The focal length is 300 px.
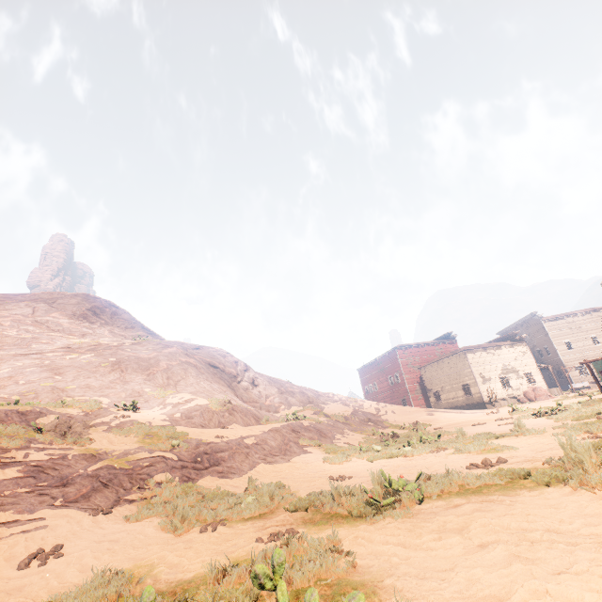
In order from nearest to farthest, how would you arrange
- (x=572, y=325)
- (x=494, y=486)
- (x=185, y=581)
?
(x=185, y=581), (x=494, y=486), (x=572, y=325)

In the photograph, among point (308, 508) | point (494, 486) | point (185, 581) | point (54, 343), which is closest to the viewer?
point (185, 581)

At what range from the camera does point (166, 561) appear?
13.0ft

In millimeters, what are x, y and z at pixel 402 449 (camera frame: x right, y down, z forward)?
(3488, 5110, 10383)

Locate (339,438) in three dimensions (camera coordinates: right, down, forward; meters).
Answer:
(1.90, 6.86, 14.98)

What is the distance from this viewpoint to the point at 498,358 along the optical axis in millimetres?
38312

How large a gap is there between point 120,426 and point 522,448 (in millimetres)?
12542

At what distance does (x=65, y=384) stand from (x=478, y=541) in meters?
17.6

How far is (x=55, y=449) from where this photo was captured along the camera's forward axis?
808 centimetres

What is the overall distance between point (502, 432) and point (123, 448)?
12648mm

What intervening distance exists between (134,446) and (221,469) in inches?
107

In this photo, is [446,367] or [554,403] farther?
[446,367]

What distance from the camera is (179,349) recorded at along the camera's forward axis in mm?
23094

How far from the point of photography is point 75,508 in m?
6.08

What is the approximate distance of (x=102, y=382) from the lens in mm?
15469

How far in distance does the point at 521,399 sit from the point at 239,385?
32621 millimetres

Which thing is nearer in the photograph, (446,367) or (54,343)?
(54,343)

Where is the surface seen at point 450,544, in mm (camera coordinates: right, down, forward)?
(1472, 2401, 2973)

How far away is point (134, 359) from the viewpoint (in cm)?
1862

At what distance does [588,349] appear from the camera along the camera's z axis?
46.5 metres

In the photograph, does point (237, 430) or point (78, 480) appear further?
point (237, 430)

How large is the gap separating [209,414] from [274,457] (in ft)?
15.1

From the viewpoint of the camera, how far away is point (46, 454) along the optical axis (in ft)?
25.1
